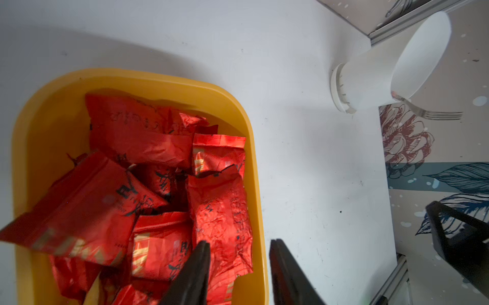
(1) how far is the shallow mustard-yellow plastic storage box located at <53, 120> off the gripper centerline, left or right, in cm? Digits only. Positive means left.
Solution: 11.9
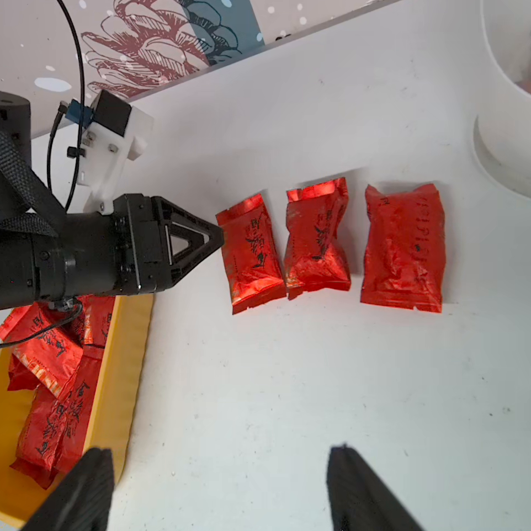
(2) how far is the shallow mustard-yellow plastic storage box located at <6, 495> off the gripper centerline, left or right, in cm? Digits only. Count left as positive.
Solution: 19.8
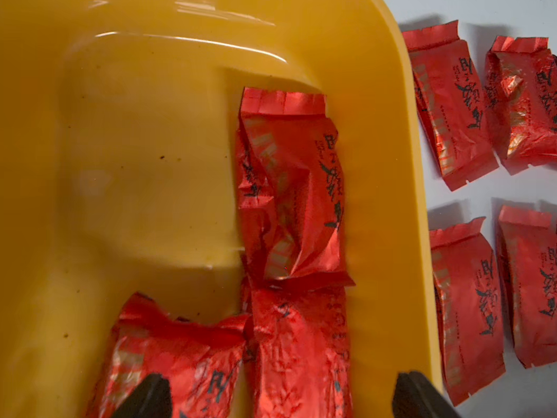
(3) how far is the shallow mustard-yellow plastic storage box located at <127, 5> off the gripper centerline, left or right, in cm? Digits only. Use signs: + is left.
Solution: 7.0
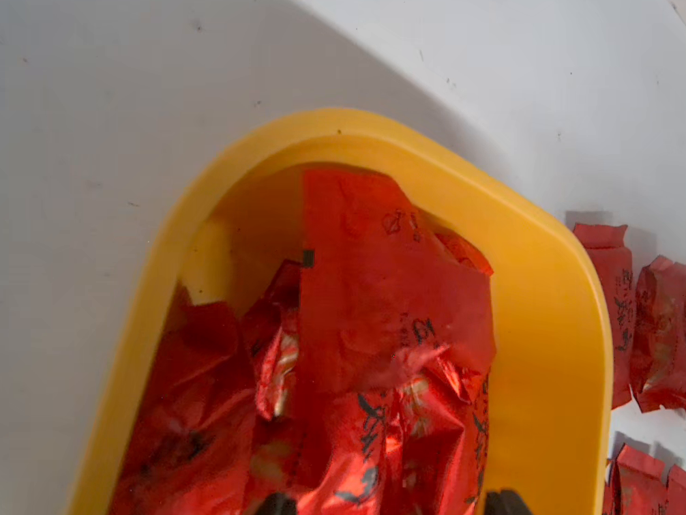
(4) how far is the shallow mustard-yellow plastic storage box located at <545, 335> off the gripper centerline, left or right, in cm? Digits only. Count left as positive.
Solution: -6.0
